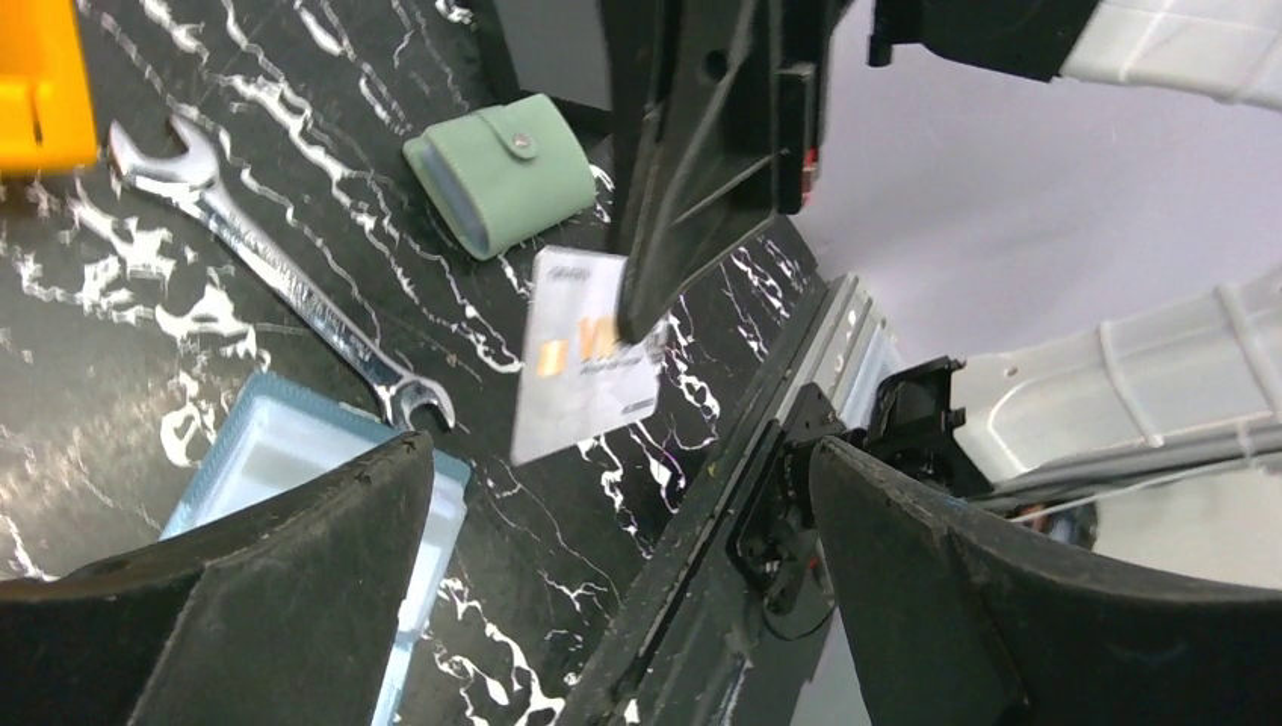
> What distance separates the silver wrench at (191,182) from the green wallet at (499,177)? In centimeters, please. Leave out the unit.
14.5
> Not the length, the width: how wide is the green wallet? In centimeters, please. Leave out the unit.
7.4
